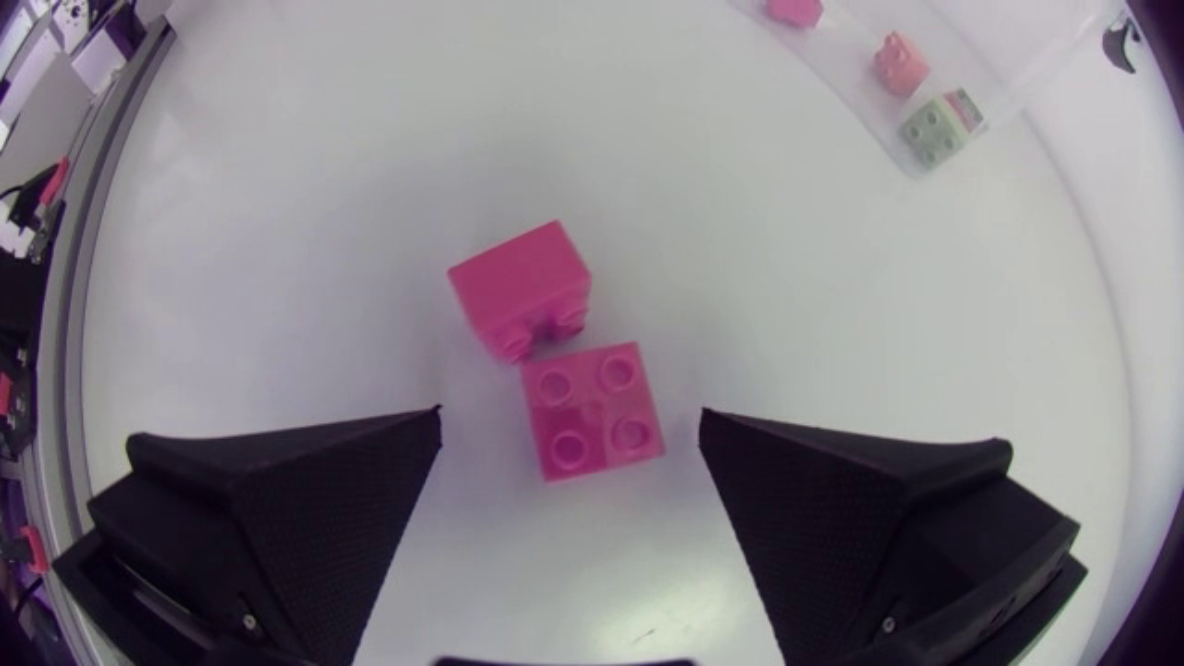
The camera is 0.125 m above the table.
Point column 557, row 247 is 0.033 m above the table.
